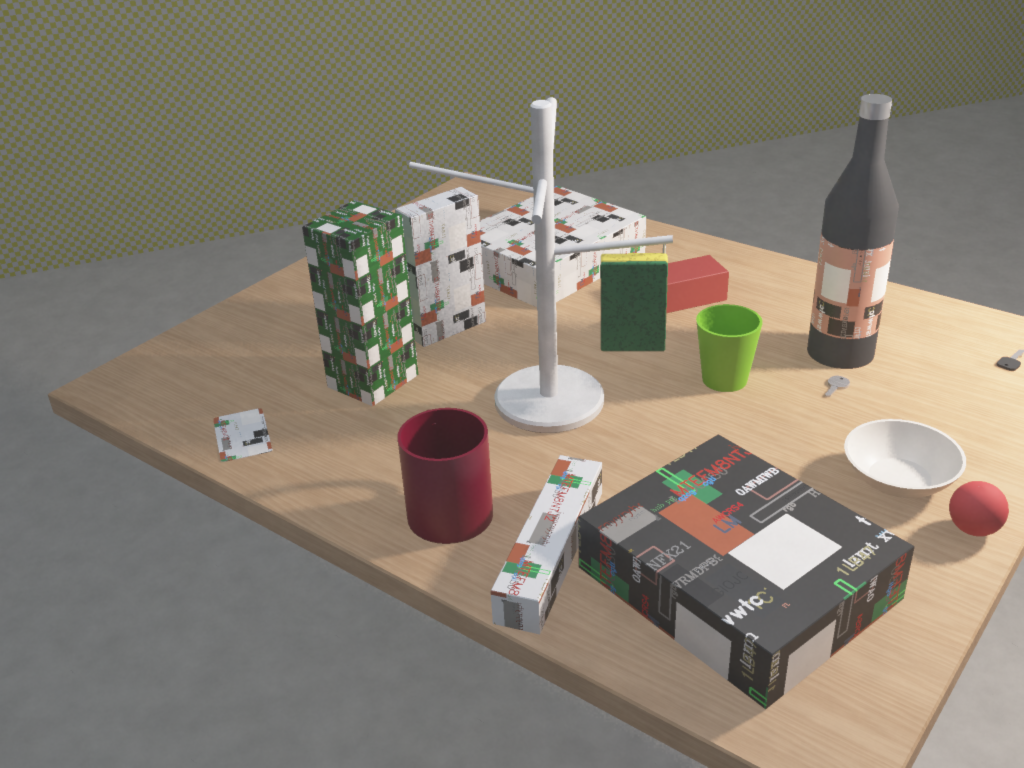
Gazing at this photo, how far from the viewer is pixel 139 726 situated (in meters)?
1.909

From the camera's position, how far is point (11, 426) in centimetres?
269.6

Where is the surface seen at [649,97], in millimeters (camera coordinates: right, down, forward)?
(472, -984, 3796)

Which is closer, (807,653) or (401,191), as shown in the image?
(807,653)

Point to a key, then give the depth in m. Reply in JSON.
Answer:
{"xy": [1010, 361], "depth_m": 1.247}

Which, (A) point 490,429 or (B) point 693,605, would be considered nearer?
(B) point 693,605

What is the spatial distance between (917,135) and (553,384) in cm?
330.0

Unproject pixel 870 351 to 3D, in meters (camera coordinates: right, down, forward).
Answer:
(0.406, -0.037, 1.252)

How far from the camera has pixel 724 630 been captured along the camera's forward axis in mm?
859

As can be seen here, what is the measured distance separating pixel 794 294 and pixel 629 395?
0.314 meters

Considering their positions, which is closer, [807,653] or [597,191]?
[807,653]

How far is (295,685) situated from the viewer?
6.468 ft

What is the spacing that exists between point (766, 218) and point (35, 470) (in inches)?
88.49

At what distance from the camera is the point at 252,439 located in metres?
1.186

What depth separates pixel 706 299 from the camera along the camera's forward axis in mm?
1386

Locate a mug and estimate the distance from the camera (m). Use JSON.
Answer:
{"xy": [448, 484], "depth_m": 0.996}

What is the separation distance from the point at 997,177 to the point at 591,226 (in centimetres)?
273.4

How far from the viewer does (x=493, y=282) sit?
4.738 ft

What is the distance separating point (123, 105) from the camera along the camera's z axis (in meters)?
3.232
